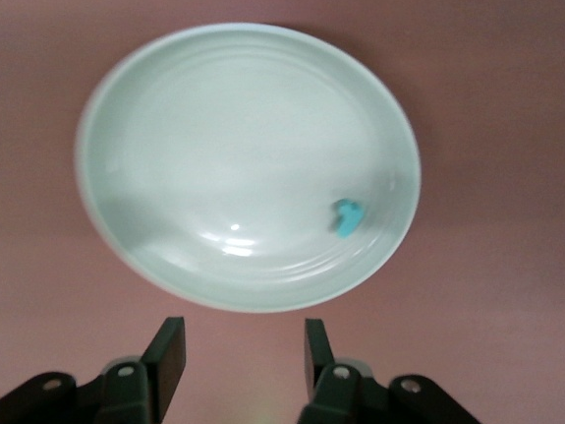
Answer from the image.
quick one: in the image, would the green plate at <132, 90> go down or up to get to the teal letter? Answer: Down.
Relative to the green plate at <132, 90>, which way is the teal letter in the photo: right or left? Answer: Right.
Would the green plate at <132, 90> be too wide to fit between fingers spread 0.5 metres apart? Answer: No.
